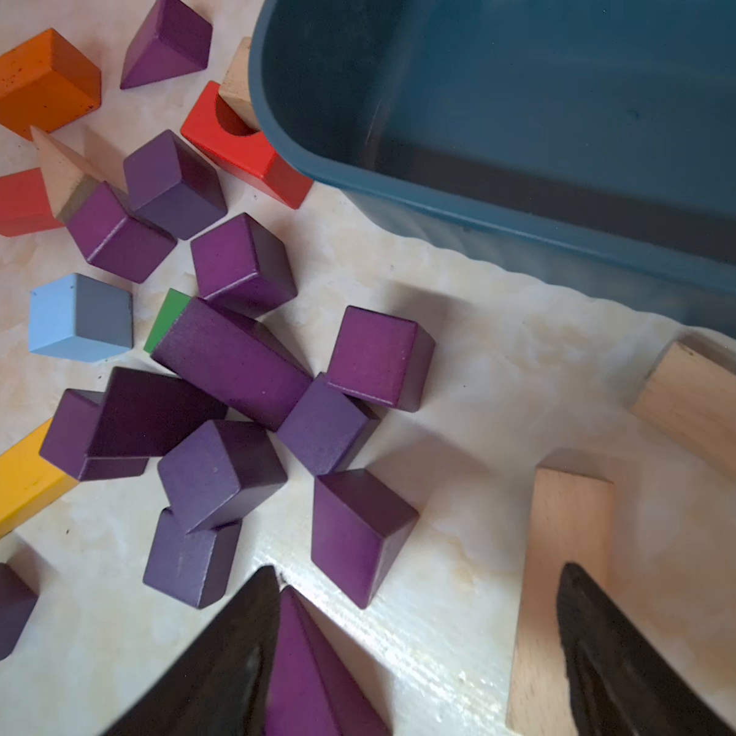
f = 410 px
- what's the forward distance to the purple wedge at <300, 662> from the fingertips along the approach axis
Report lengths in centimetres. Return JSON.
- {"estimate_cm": 2.5}
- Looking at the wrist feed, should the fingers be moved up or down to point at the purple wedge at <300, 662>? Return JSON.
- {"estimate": "down"}
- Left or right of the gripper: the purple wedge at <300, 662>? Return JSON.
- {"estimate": "left"}
